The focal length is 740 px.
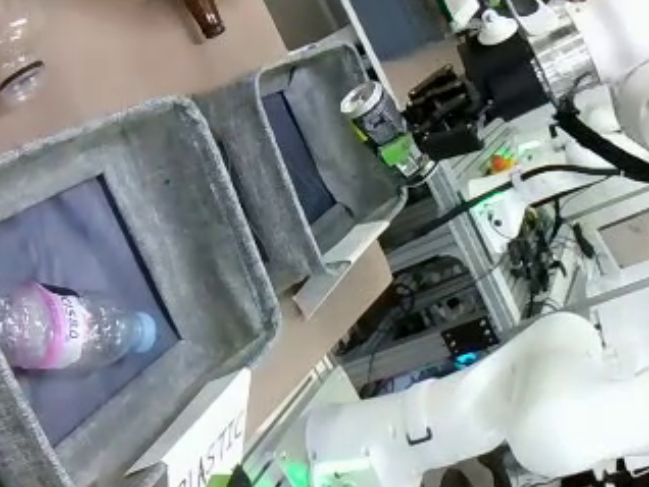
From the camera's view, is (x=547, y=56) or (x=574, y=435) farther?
(x=574, y=435)

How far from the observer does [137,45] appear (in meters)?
0.74

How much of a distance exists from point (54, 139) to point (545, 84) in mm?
449

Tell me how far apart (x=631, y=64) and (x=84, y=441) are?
580mm

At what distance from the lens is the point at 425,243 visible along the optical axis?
191.5 cm

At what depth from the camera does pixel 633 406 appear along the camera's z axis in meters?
0.72

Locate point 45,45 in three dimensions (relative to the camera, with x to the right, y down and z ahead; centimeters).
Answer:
(-25.6, -18.3, 63.0)

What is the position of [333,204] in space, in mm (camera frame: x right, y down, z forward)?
(11, -51, 961)

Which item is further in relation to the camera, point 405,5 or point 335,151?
point 405,5

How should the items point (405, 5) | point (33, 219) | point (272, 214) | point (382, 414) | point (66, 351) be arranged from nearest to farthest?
point (66, 351) < point (33, 219) < point (272, 214) < point (382, 414) < point (405, 5)

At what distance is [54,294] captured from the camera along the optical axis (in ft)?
1.61

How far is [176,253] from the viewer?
2.085 feet

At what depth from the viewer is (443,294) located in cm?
224.1

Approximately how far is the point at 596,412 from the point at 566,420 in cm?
3.5

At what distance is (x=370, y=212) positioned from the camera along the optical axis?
0.97 m

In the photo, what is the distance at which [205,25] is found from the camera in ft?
2.69

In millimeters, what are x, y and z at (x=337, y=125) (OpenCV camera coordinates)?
(16, -155, 961)

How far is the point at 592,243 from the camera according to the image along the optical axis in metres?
2.58

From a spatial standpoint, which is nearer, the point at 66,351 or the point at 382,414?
the point at 66,351

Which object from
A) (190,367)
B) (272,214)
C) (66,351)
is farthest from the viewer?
(272,214)

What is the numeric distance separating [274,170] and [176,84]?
6.67 inches

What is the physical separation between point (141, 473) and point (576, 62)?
0.53 m
